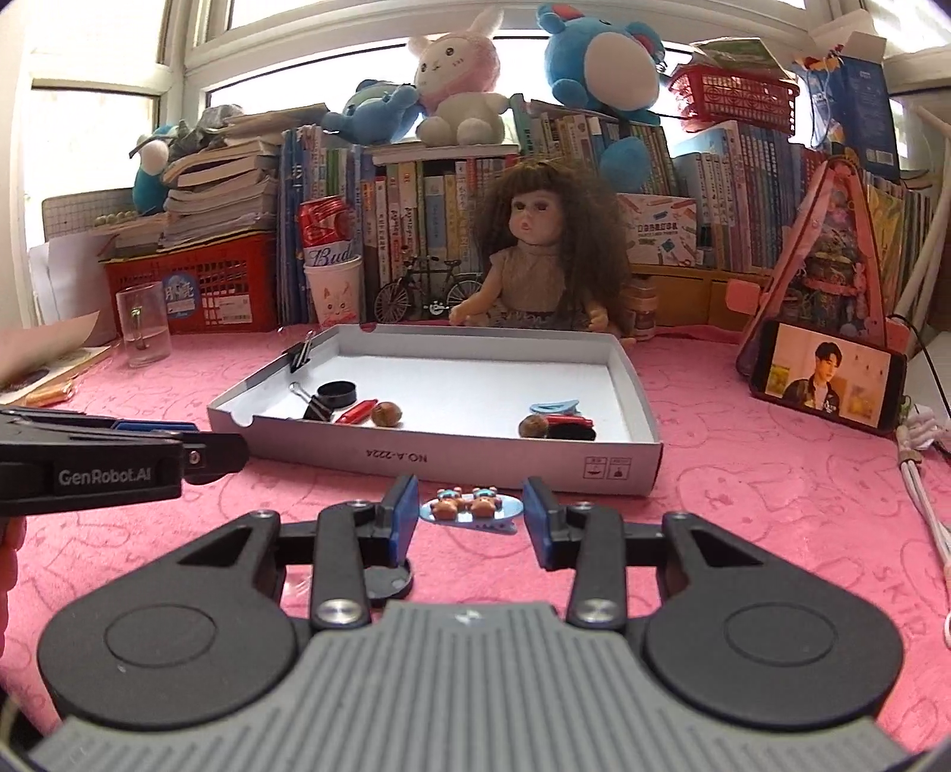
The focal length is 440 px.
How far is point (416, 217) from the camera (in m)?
0.606
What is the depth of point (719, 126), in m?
0.502
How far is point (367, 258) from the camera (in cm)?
62.5
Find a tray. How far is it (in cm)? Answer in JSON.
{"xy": [463, 387], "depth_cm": 39.6}
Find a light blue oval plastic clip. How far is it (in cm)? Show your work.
Position in the image: (546, 408)
Edge pixels: (530, 407), (576, 407)
Size in the image = 576 - 530 = 46 px
Real size ≈ 3.5 cm
Distance from the camera = focal length × real size / size in the image = 440 × 3.5 / 46 = 33.5 cm
